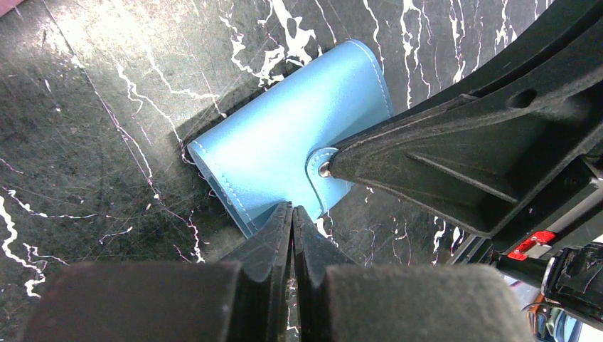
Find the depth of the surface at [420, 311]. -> 3.1 cm
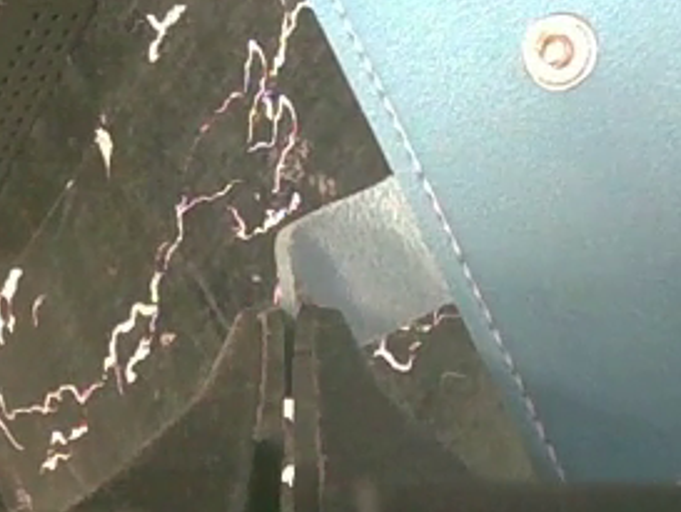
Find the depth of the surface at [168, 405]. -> 24.3 cm
